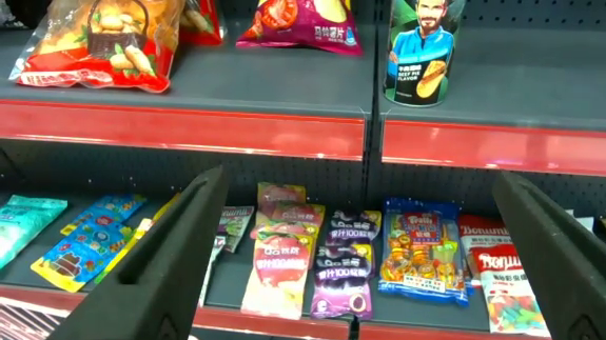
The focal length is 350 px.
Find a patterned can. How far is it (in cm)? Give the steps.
Position in the image: (425, 19)
Edges: (388, 47), (453, 54)
Apparent size = √((453 - 388)² + (54 - 47)²) = 65 px
Real size ≈ 6.0 cm
Depth = focal length × real size / apparent size = 350 × 6.0 / 65 = 32.3 cm
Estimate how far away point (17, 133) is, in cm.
37.7
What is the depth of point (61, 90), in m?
0.377
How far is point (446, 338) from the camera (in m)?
0.601
